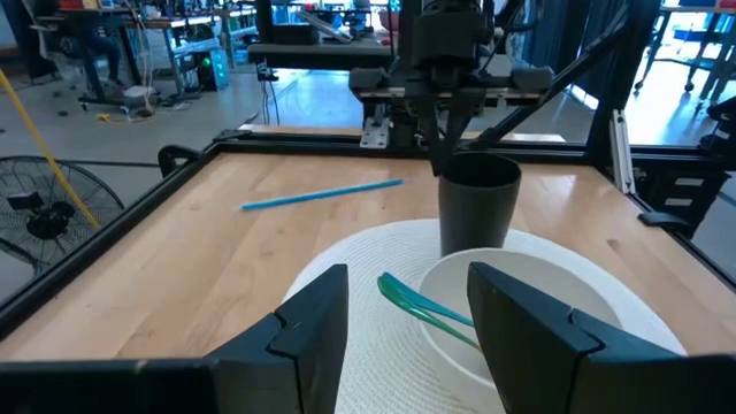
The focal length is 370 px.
Operator: What about the black cup near 481,176, within 130 millimetres of the jaw tips? Yes or no?
Robot: no
Operator: What is the distance that the fingertips are from the spoon near 389,292? Reply in plain English.
Robot: Distance from the claw tips to the spoon near 389,292 is estimated at 152 millimetres.
